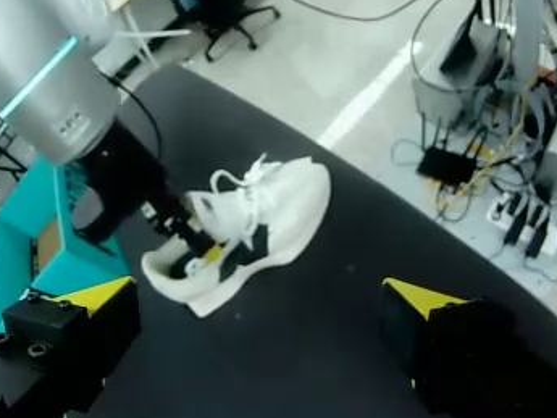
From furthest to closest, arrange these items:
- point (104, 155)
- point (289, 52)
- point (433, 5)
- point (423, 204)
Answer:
point (289, 52), point (433, 5), point (423, 204), point (104, 155)

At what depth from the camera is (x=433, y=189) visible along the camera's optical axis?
109.7cm

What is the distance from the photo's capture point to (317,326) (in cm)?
41.4

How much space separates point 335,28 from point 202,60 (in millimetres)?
1104

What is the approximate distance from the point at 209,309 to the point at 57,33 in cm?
40.9

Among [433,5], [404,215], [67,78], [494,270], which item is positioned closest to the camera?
[67,78]

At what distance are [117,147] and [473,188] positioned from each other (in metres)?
1.08

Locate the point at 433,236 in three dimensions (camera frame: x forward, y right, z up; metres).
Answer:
(0.401, 0.195, -0.040)

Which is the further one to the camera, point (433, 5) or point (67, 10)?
point (433, 5)

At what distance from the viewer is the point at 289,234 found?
43.6 centimetres

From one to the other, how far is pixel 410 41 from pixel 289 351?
1764 mm

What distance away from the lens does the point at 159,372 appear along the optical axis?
1.530ft

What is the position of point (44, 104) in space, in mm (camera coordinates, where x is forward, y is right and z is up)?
(209, -181, 74)

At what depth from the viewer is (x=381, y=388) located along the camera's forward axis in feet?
1.13

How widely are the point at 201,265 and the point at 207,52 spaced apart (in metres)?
2.39

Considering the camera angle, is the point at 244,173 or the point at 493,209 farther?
the point at 493,209

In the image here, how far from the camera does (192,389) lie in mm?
433

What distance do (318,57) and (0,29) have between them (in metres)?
1.93

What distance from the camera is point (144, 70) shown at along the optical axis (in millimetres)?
2865

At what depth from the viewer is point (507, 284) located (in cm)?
33.0

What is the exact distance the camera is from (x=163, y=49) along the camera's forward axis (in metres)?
2.96

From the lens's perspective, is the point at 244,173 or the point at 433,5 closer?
the point at 244,173

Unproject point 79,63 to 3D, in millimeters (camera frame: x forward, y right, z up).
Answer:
(225, -163, 113)
